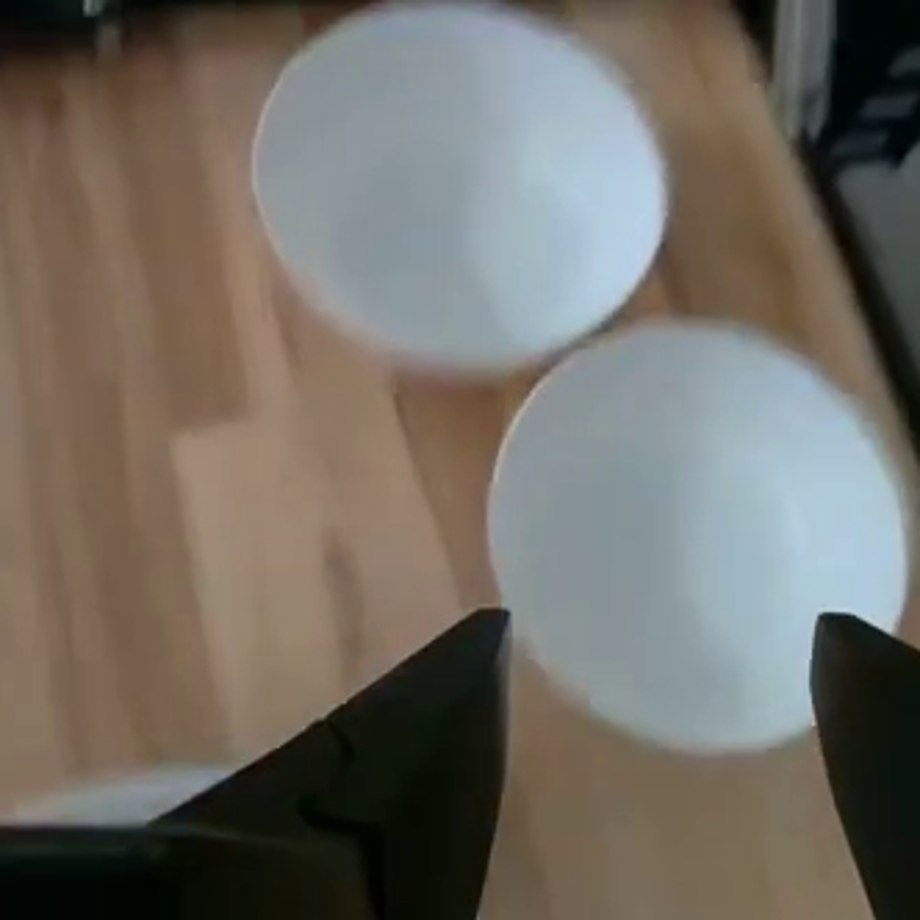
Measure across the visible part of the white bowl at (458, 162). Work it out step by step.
Physical size ≈ 15.4 cm
Opposite edges: (293, 275), (622, 87)
Size in the image = √((622 - 293)² + (275 - 87)²) = 379 px
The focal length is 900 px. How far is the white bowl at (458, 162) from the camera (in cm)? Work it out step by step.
Distance from the camera = focal length × physical size / size in the image = 900 × 15.4 / 379 = 36.6 cm
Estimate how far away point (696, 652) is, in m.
0.36
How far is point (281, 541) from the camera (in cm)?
34.0
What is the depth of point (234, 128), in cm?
38.6
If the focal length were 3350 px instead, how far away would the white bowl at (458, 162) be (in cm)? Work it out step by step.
Distance from the camera = focal length × physical size / size in the image = 3350 × 15.4 / 379 = 136.1 cm
